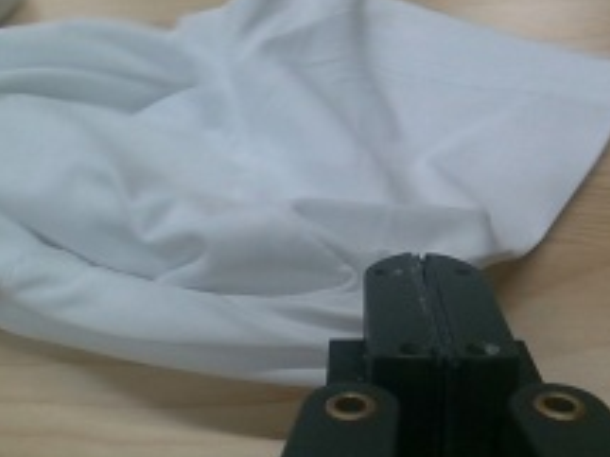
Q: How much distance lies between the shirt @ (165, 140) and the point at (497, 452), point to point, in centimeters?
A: It's about 13.4 cm.
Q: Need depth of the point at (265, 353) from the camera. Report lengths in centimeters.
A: Close to 12.6 cm.
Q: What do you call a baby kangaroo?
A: A joey
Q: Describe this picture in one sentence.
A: A crumpled white piece of fabric lies on a light wooden surface, with a dark gripper in the foreground.
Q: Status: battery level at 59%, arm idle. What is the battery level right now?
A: The battery level is 59%.
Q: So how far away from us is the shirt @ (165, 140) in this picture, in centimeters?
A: Around 18.0 cm.
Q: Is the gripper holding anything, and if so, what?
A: The gripper's jaws look closed with nothing held between them.
